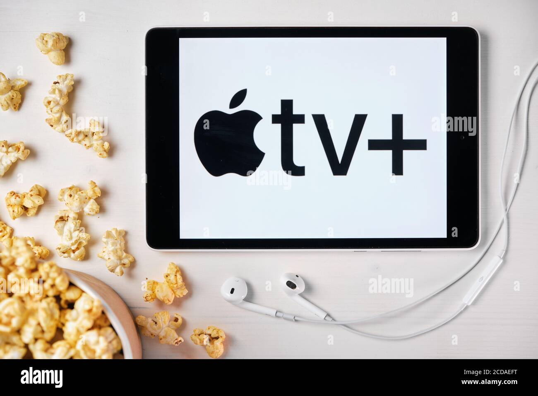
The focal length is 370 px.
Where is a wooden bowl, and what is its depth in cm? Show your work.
Pixel: (111, 311)
Opposite edges: (66, 268), (141, 358)
Span in the image = √((141 − 66)² + (358 − 268)²) = 117 px
Real span ≈ 6.2 cm
Distance from the camera = focal length × real span ÷ span in the image = 370 × 6.2 ÷ 117 = 19.6 cm
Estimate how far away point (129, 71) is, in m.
0.235
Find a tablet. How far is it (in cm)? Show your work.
Pixel: (312, 137)
Opposite edges: (145, 137), (476, 140)
Span in the image = √((476 − 145)² + (140 − 137)²) = 331 px
Real span ≈ 20.4 cm
Distance from the camera = focal length × real span ÷ span in the image = 370 × 20.4 ÷ 331 = 22.8 cm
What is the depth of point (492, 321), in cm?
23.9
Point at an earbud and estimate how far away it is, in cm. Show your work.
Pixel: (238, 295)
Opposite edges: (222, 283), (275, 315)
Span in the image = √((275 − 222)² + (315 − 283)²) = 62 px
Real span ≈ 3.8 cm
Distance from the camera = focal length × real span ÷ span in the image = 370 × 3.8 ÷ 62 = 22.7 cm
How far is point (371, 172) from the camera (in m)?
0.231
